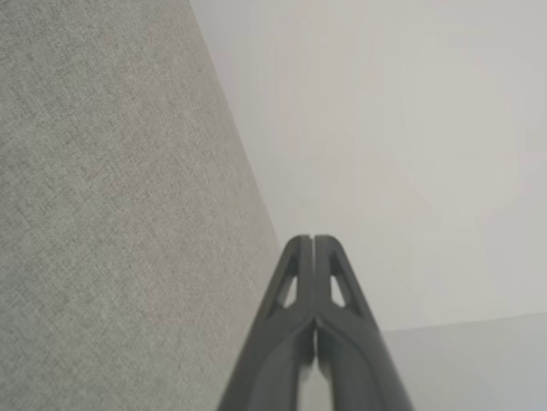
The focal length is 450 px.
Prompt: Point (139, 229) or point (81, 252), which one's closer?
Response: point (81, 252)

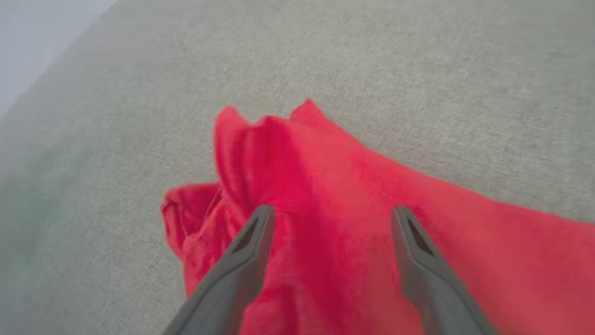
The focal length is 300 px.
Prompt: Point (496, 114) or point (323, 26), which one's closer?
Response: point (496, 114)

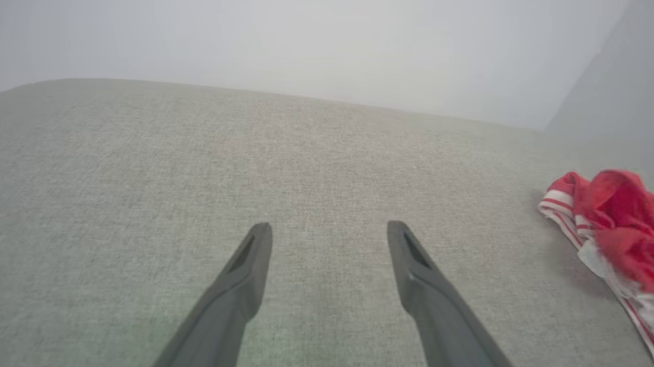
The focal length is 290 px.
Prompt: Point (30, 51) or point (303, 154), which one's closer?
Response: point (303, 154)

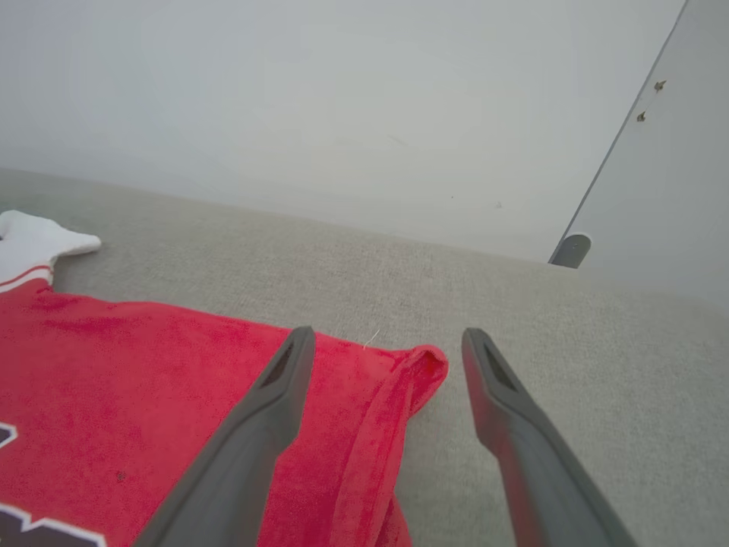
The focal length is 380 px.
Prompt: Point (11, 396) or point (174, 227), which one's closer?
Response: point (11, 396)

